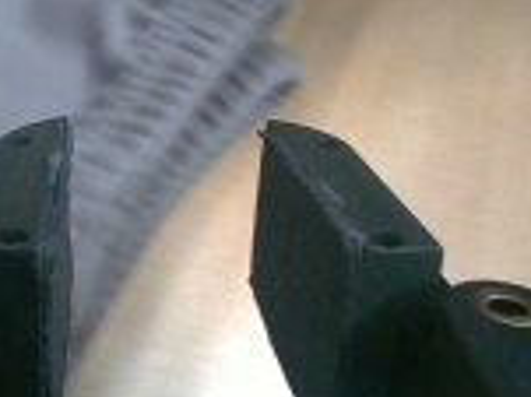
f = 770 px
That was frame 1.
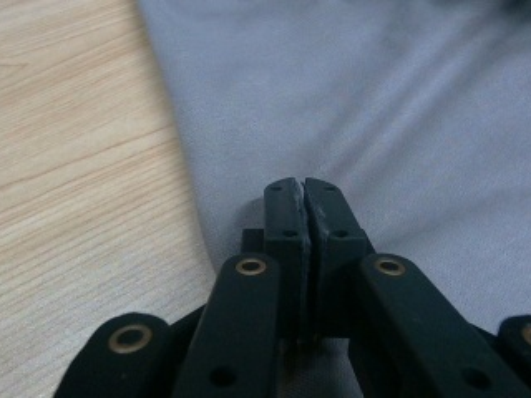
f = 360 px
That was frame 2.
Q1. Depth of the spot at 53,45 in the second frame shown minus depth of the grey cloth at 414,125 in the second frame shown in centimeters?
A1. 3.5

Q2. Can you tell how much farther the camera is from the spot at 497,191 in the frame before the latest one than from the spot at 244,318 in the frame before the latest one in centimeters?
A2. 5.1

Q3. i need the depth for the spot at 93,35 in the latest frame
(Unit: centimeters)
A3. 16.7

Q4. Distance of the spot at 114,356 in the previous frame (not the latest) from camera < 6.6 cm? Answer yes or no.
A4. no

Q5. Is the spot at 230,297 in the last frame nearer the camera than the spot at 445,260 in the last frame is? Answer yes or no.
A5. yes

